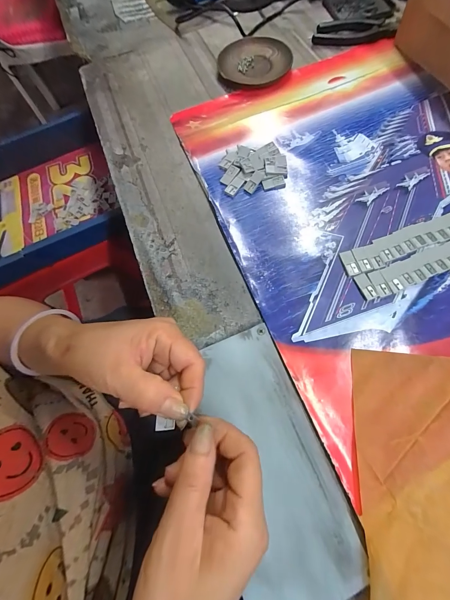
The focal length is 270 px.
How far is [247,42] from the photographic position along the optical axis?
38.0 centimetres

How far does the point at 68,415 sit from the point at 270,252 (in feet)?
0.907

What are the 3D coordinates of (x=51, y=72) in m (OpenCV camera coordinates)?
(-0.797, -1.078, 1.190)

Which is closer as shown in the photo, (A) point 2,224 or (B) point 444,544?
(B) point 444,544

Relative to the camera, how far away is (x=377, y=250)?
27.1 cm

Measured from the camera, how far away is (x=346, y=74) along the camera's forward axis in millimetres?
340

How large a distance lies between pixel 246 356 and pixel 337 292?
0.373 ft

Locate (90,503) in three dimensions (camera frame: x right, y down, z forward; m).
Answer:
(-0.113, 0.172, 0.287)

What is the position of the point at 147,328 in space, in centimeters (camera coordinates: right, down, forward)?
(-5.7, 1.8, 22.3)

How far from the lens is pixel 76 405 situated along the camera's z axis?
332mm

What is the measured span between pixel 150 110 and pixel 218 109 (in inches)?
4.20

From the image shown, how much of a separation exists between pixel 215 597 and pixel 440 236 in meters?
0.339

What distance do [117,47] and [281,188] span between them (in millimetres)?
442

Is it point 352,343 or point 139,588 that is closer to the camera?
point 139,588

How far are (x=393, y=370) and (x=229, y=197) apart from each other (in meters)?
0.257

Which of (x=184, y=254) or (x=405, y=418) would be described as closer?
(x=405, y=418)

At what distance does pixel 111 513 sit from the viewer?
0.293m

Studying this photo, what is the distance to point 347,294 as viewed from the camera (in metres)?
0.269

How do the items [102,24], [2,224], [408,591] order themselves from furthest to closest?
[2,224]
[102,24]
[408,591]

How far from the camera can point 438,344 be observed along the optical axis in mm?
244

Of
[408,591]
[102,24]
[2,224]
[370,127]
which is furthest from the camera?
[2,224]

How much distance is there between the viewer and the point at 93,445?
314 mm

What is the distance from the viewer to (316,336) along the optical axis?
0.264 meters
